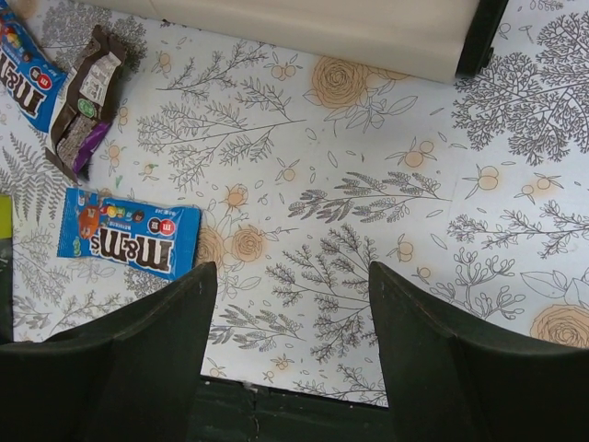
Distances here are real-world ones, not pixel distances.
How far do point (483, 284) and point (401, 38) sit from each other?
0.524 ft

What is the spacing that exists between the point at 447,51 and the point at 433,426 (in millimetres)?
197

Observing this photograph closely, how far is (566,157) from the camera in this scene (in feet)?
0.689

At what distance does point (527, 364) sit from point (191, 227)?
26.9 cm

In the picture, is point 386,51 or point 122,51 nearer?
point 386,51

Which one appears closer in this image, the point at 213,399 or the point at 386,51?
the point at 386,51

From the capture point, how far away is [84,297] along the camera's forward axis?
13.88 inches

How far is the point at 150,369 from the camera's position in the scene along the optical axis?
8.3 cm

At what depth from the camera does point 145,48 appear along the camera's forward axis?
0.308 metres

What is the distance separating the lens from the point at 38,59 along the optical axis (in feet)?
1.068

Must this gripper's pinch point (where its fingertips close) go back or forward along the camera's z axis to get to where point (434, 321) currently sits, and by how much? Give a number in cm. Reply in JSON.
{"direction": "back", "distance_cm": 6.4}

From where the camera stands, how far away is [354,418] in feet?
0.876

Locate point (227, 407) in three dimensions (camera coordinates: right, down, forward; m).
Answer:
(-0.057, 0.155, 0.305)

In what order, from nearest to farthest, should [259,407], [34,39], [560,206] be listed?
[560,206] → [259,407] → [34,39]

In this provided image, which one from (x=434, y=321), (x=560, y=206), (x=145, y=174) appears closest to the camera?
(x=434, y=321)

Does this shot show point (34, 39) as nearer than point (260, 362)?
No

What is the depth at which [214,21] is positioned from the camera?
10.46 inches

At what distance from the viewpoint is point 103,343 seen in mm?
69

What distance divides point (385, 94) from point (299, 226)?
11.0cm

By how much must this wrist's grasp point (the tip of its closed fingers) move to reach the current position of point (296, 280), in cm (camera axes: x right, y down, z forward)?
(0.3, 2.3, 12.5)

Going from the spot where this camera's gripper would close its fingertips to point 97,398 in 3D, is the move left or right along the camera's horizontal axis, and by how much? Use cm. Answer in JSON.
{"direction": "left", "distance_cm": 3.3}

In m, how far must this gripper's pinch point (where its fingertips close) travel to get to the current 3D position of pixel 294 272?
0.126

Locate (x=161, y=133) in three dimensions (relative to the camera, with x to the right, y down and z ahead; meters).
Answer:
(-0.114, -0.078, 0.308)

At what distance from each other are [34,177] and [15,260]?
9.5 cm

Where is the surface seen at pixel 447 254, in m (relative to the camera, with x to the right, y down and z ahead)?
(0.100, 0.019, 0.236)

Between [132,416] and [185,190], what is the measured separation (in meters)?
0.246

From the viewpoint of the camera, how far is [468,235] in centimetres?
23.1
